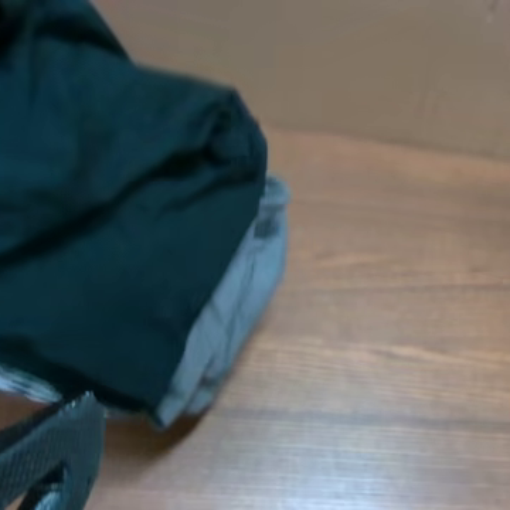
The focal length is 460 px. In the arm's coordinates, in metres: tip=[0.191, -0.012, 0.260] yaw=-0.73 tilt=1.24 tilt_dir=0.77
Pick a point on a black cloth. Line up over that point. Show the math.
Black cloth: pixel (112, 148)
Going straight down, the gripper lands: below the image
Offset right in the image ≈ -0.109 m
Offset up in the image ≈ 0.189 m
Image right, in the arm's axes = (cos(yaw), sin(yaw)) = (cos(-0.73), sin(-0.73)) = (0.745, -0.667)
Image up, in the arm's axes = (-sin(yaw), cos(yaw)) = (0.667, 0.745)
Move = offset right · image right + offset up · image up = -0.109 · (0.745, -0.667) + 0.189 · (0.667, 0.745) = (0.045, 0.214) m
New position = tip + move = (0.191, -0.012) + (0.045, 0.214) = (0.236, 0.202) m
Length of the move = √(0.045² + 0.214²) = 0.219 m
Lined up before the move (within 0.02 m)? 0.219 ≥ 0.02, so no
